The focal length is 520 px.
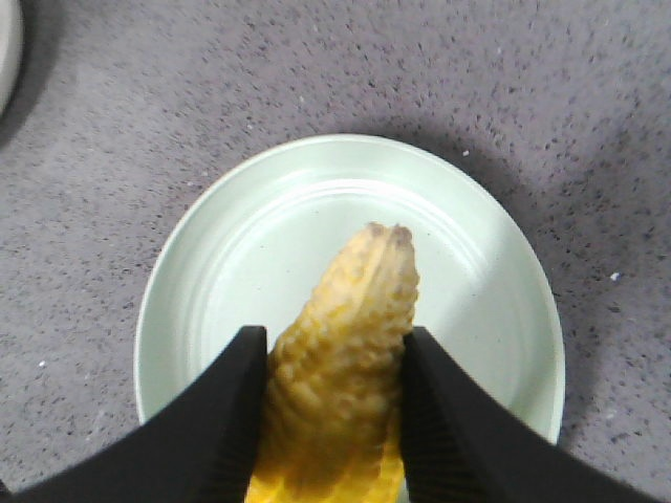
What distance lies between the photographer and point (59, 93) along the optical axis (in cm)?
34.9

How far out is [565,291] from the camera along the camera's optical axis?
0.225 meters

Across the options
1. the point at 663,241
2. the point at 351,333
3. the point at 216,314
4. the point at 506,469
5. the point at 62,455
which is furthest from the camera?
the point at 62,455

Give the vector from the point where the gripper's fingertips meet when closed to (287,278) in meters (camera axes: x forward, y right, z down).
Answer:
(0.141, -0.024, -0.008)

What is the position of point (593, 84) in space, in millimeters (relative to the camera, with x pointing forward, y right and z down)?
(237, 118, -68)

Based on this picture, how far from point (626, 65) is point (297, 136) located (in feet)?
0.525

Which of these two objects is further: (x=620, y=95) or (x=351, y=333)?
(x=620, y=95)

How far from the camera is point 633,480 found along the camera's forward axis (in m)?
0.204

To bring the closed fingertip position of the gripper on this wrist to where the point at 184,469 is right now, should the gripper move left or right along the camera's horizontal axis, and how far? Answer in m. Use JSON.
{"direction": "left", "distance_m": 0.018}

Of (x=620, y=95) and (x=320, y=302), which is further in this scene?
(x=620, y=95)

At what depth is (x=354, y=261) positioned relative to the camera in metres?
0.112

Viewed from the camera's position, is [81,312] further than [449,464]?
Yes

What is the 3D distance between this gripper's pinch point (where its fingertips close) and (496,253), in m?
0.123

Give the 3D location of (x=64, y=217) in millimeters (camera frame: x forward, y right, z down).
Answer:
(328, -169, -11)

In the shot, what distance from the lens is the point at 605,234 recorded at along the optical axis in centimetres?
22.3

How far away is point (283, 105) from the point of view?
28.9cm

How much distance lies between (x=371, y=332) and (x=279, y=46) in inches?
9.27

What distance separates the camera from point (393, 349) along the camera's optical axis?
10.4cm

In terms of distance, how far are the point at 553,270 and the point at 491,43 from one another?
0.377 feet

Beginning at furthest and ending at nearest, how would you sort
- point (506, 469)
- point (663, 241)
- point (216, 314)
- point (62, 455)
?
point (62, 455)
point (216, 314)
point (663, 241)
point (506, 469)

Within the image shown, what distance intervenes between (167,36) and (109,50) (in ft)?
0.146

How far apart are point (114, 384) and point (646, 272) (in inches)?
10.76

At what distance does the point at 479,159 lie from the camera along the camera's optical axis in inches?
9.71

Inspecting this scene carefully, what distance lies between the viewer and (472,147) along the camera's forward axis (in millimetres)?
249

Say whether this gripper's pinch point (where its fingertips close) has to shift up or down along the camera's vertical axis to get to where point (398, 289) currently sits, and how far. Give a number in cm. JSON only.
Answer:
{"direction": "up", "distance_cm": 1.8}

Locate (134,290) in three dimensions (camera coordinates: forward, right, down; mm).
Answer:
(301, -115, 33)

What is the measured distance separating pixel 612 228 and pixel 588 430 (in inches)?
3.32
